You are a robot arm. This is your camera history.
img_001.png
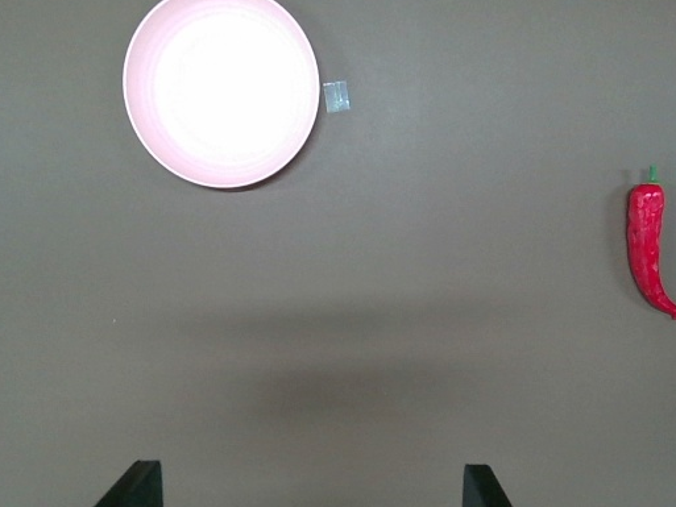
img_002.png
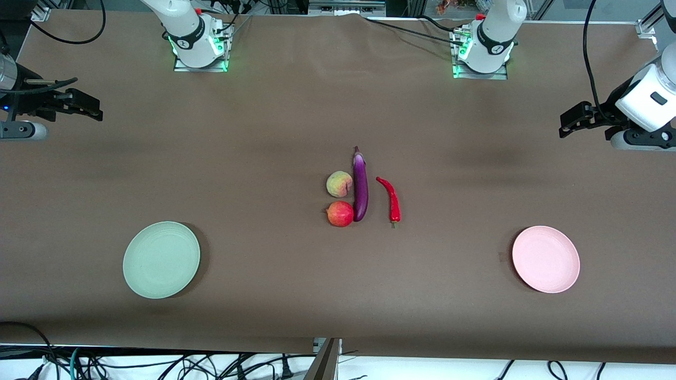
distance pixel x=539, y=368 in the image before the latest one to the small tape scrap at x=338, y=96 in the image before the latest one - 14.8 inches
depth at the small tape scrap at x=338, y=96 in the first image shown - 21.5 inches
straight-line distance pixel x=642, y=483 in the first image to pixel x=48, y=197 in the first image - 30.0 inches
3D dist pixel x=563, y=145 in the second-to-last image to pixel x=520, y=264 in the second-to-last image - 5.3 inches
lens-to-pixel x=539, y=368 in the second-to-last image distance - 22.6 inches
